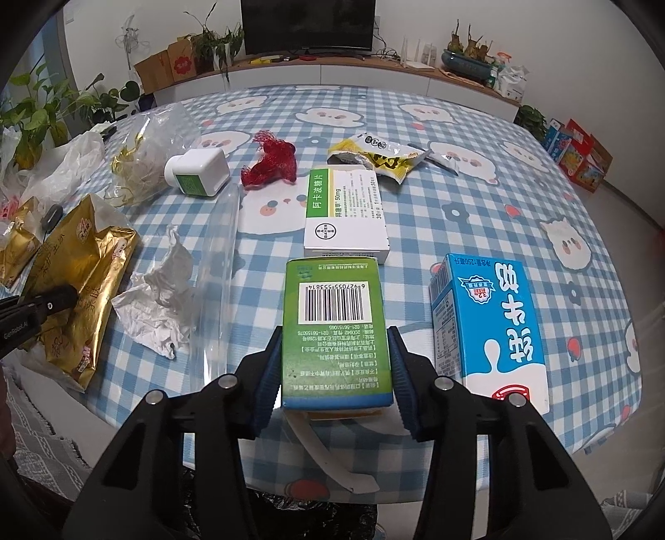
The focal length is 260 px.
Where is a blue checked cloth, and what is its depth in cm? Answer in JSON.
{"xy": [511, 205], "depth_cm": 24.7}
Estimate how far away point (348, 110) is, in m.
0.350
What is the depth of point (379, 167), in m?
0.237
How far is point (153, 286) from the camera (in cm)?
11.5
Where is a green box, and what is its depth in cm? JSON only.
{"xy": [336, 362], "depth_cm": 10.2}
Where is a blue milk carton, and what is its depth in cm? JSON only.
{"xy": [488, 345], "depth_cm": 12.0}
